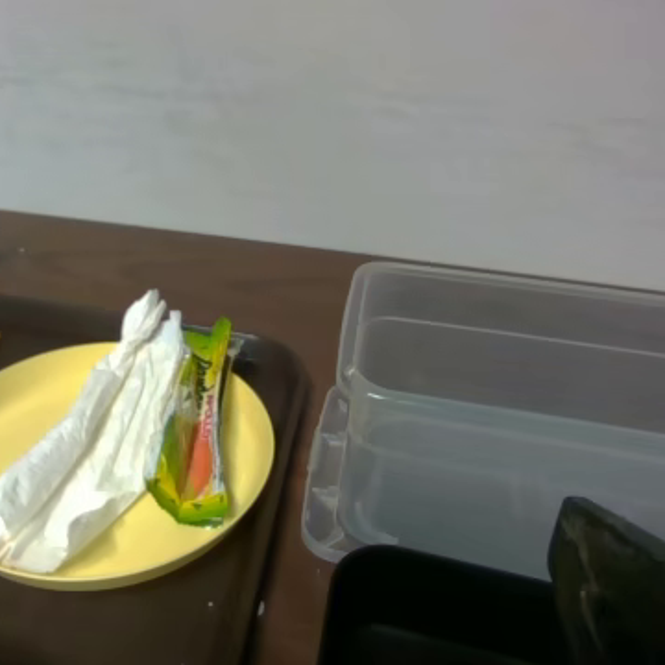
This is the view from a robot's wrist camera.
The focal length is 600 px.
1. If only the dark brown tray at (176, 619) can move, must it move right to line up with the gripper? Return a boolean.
true
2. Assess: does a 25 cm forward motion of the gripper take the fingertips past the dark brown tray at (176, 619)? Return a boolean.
true
